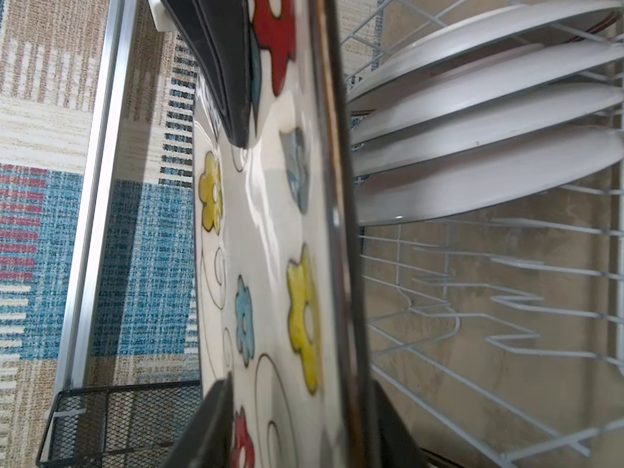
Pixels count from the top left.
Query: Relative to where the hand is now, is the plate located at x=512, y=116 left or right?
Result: Right
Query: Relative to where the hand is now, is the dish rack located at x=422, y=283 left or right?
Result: Right
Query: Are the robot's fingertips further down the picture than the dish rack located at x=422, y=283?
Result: Yes
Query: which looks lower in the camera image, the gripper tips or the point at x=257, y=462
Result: The point at x=257, y=462
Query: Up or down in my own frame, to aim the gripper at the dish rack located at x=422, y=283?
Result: Down
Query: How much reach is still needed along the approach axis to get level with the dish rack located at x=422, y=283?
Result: 277 mm
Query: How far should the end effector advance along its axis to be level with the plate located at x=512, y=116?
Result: 105 mm
